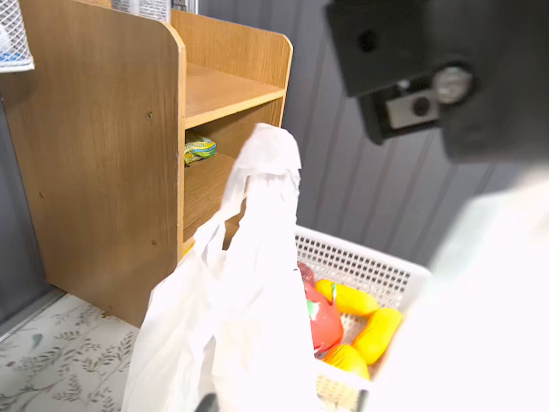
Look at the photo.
> The bright snack packet @ (x=198, y=151) and point (x=204, y=205): which is further from the camera? Format: JSON
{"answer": "bright snack packet @ (x=198, y=151)"}
> Depth to point (x=85, y=116), please. Report lengths in centimetres. Format: JSON
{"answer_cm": 38.2}
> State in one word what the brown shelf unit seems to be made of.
wood
> Depth estimate for point (x=357, y=359), please. Report lengths in centimetres. Format: JSON
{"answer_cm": 44.0}
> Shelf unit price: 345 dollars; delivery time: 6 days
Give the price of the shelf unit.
345 dollars
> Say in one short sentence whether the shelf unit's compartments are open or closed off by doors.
The shelf unit's compartments are open at the front.
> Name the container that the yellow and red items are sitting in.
a white plastic basket
> Could you tell me how far apart point (x=311, y=123) and the bright snack packet @ (x=198, y=151) really are (centimetres)? Format: JSON
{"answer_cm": 22.9}
